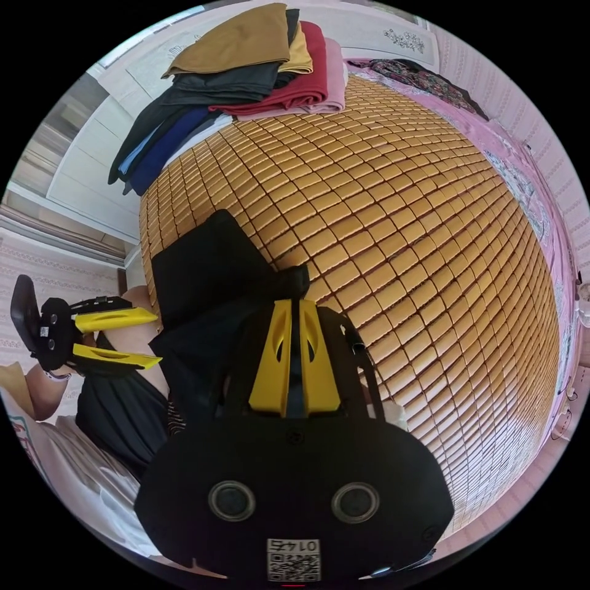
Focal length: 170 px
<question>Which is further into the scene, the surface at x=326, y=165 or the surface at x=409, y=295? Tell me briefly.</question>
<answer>The surface at x=326, y=165.</answer>
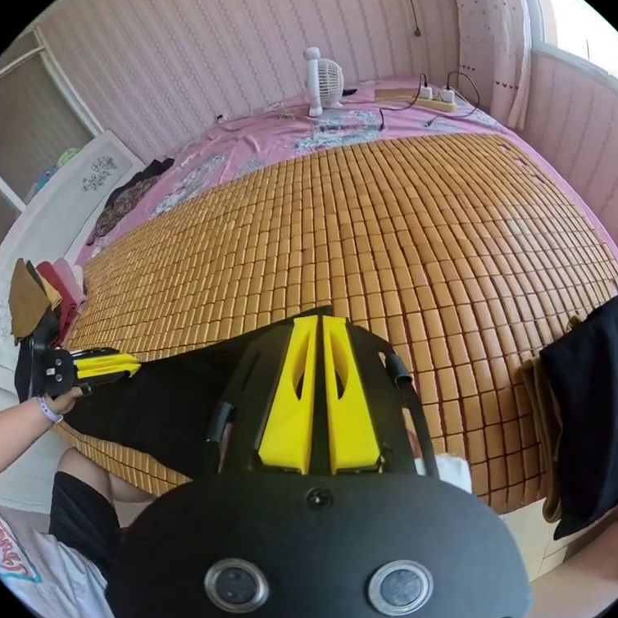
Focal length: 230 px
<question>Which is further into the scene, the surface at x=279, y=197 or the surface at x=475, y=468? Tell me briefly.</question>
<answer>The surface at x=279, y=197.</answer>
